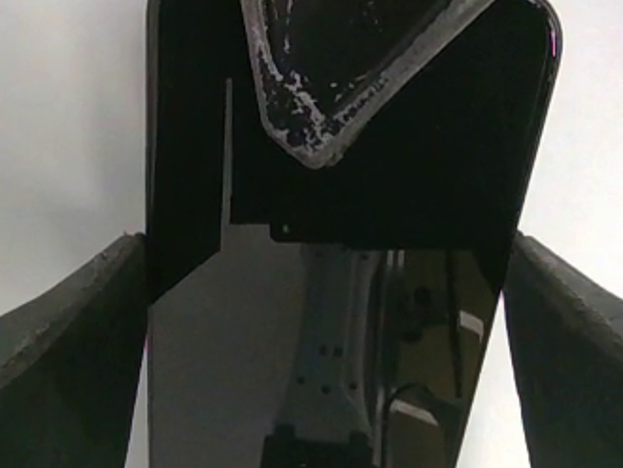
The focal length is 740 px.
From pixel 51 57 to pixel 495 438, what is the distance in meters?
0.144

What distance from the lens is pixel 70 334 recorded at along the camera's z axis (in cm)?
10.2

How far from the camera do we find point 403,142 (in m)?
0.138

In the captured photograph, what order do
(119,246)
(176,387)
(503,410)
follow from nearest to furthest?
(119,246)
(176,387)
(503,410)

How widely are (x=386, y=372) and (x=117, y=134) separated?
0.083 metres

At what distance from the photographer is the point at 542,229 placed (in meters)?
0.178

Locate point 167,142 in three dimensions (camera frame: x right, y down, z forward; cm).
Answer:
(-2.7, -1.8, 13.8)

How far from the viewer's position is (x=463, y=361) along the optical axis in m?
0.159

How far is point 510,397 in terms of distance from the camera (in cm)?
18.8

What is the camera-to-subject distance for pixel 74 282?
0.389 feet

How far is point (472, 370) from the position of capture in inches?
6.32

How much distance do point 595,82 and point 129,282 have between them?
0.383ft

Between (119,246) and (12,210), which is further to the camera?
(12,210)

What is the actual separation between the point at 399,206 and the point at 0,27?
0.102 m

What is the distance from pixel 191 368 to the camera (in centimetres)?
16.0

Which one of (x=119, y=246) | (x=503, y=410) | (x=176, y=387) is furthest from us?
(x=503, y=410)

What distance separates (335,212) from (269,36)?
0.043 metres

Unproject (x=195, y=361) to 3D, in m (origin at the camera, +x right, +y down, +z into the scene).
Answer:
(-0.025, 0.026, 0.159)

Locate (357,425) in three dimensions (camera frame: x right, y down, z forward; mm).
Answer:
(10, 42, 168)

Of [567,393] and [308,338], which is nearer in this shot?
[567,393]

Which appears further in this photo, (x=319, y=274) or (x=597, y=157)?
(x=597, y=157)

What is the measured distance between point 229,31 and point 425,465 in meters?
0.108

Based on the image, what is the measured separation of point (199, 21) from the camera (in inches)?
5.06
